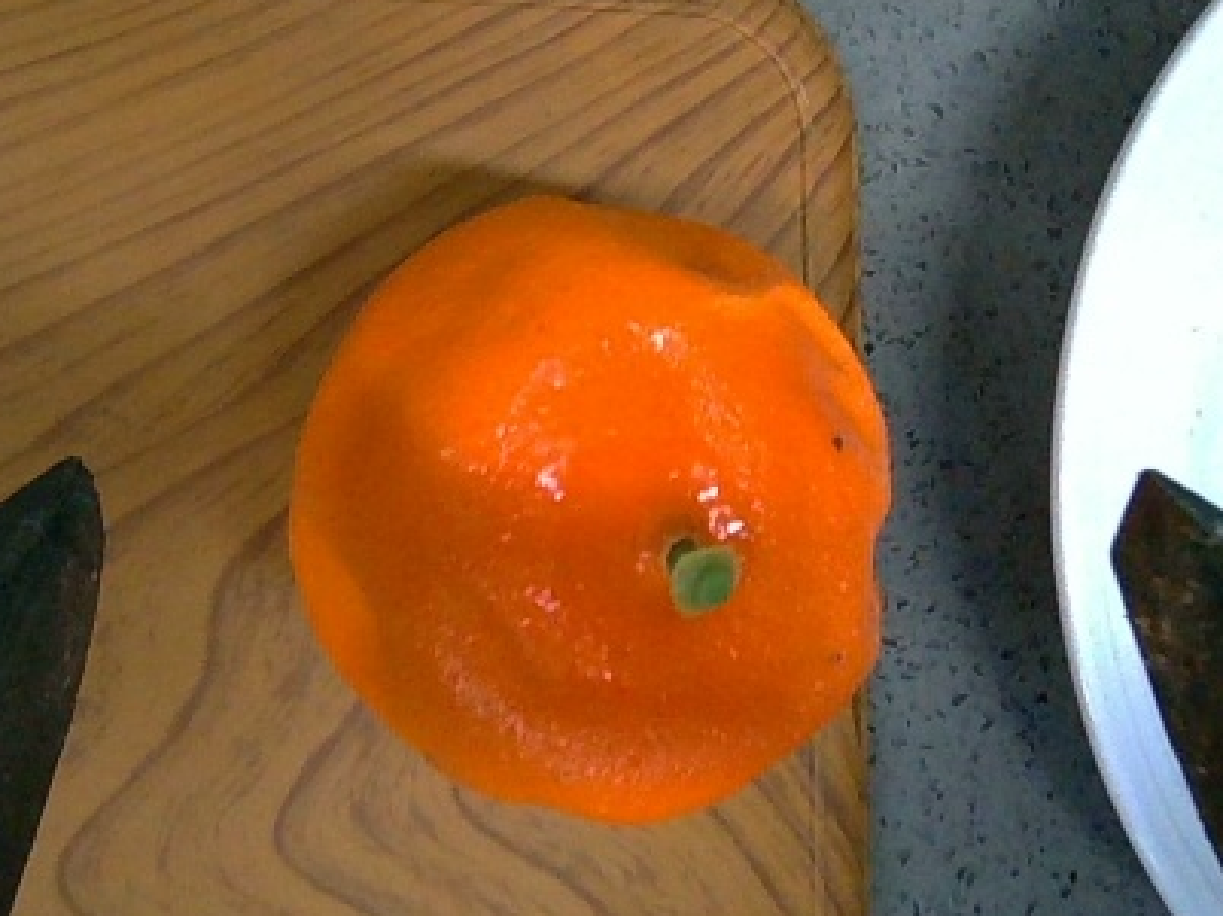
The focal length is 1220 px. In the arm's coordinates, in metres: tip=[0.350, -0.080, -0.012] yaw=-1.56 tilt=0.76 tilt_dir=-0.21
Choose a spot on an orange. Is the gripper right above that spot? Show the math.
Orange: at (585, 500)
Spot straight below the gripper: (539, 514)
Error right in the image: about 0.005 m
Error up in the image: about 0.001 m
Image right, in the arm's axes = (cos(yaw), sin(yaw)) = (cos(-1.56), sin(-1.56)) = (0.011, -1.000)
Image up, in the arm's axes = (-sin(yaw), cos(yaw)) = (1.000, 0.011)
Move = error right * image right + error up * image up = 0.005 * (0.011, -1.000) + 0.001 * (1.000, 0.011) = (0.001, -0.005) m
Goal = tip + move = (0.350, -0.080) + (0.001, -0.005) = (0.351, -0.085) m
Length of the move = sqrt(0.001^2 + (-0.005)^2) = 0.005 m
Lined up (within 0.02 m)? 0.005 < 0.02, so yes
